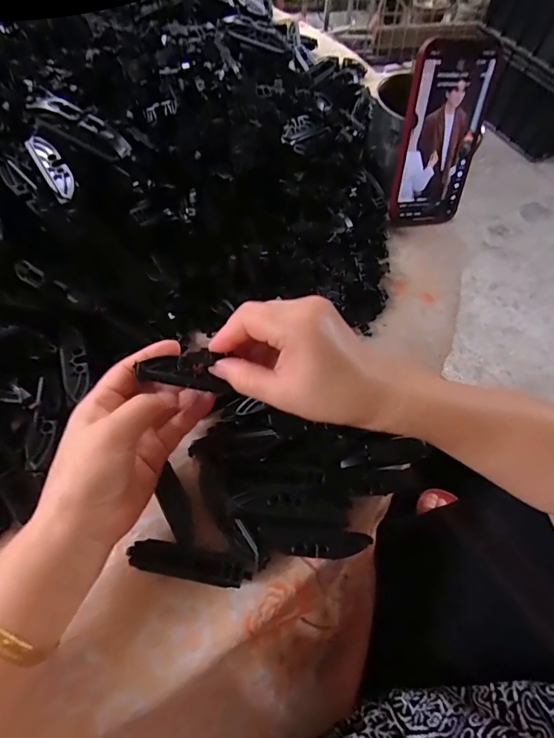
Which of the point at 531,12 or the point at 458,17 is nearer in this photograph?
the point at 531,12

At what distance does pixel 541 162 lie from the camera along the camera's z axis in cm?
132.7

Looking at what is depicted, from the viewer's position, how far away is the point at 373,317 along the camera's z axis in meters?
0.39

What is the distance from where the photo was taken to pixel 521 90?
4.295 ft

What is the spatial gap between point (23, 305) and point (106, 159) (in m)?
0.13

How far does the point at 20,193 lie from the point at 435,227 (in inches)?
15.40

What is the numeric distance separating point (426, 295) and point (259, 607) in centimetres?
31.4

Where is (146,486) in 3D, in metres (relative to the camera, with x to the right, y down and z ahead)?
(-0.084, 0.075, 0.262)

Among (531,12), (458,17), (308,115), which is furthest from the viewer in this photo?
(458,17)

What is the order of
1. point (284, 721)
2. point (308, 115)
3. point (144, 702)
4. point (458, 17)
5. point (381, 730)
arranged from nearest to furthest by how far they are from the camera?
point (144, 702) < point (381, 730) < point (284, 721) < point (308, 115) < point (458, 17)

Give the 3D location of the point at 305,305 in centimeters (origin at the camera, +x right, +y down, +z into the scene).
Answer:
(1.7, -3.8, 24.3)

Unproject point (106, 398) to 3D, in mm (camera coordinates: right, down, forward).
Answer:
(-110, 19, 263)

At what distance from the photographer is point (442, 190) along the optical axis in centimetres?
42.4

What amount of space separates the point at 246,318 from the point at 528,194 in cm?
157.7

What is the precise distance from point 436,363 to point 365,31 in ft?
6.21

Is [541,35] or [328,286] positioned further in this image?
[541,35]

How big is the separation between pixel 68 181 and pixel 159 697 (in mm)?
346

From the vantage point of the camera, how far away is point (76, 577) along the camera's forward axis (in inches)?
9.05

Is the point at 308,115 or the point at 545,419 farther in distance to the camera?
the point at 308,115

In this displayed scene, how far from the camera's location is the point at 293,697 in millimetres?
320

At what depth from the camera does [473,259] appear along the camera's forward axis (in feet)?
4.36

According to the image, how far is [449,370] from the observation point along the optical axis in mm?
1236

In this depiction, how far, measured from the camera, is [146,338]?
0.35 metres
